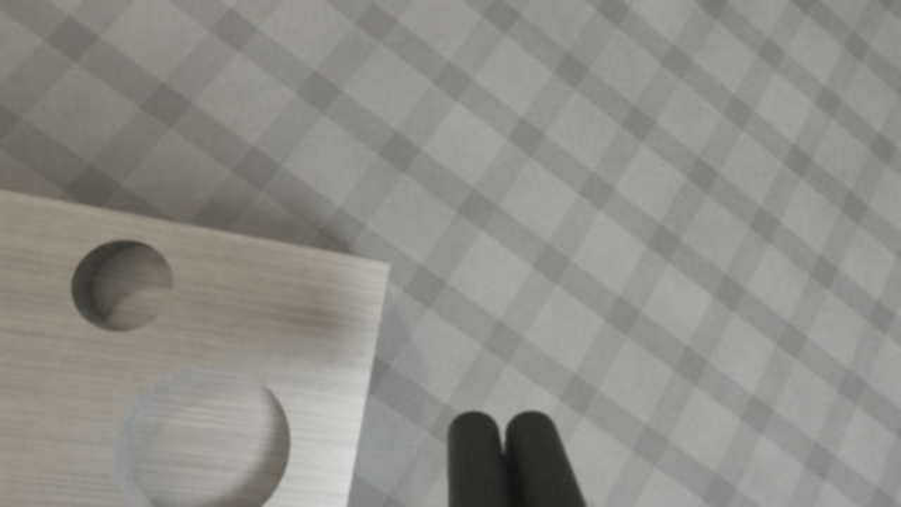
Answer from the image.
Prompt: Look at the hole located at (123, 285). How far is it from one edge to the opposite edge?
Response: 0.9 in

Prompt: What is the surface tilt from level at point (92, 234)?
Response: 0°

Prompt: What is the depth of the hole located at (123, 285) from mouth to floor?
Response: 0.5 in

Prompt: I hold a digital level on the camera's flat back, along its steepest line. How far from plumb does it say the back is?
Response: 75°

